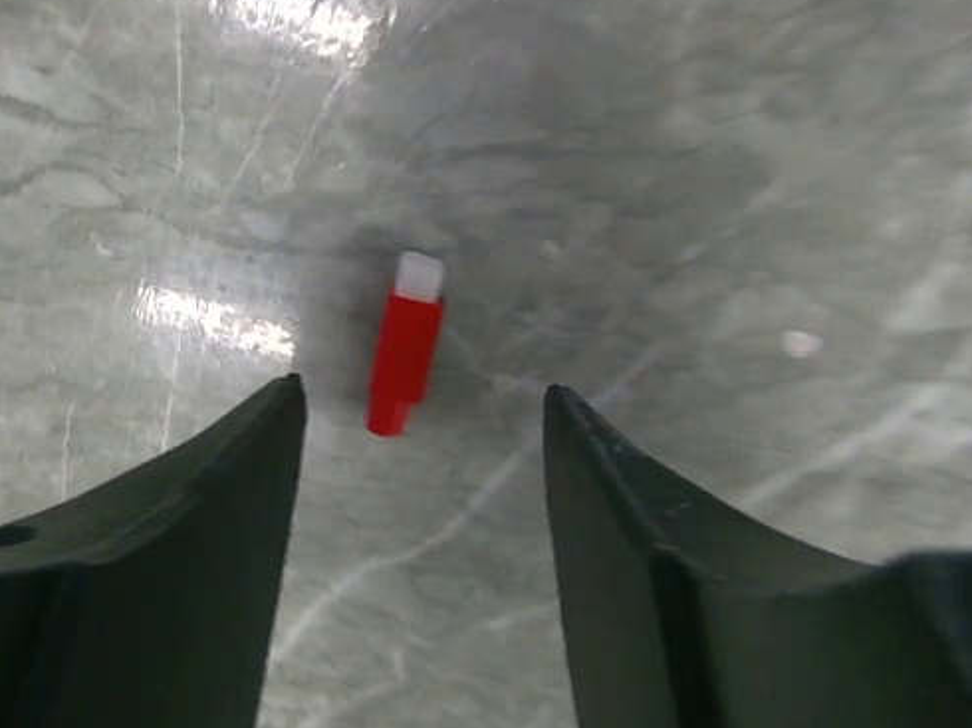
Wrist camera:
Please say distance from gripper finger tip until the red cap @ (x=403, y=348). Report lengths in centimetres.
2.0 cm.

